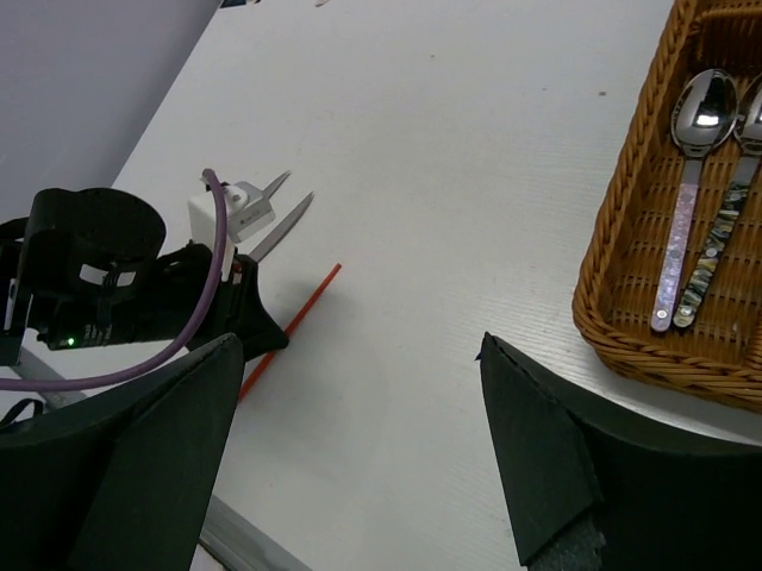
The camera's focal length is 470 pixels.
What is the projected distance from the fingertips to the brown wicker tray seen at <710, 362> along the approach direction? That'd be 5.3 cm.
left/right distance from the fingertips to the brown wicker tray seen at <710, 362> Just about 19.1 cm right.
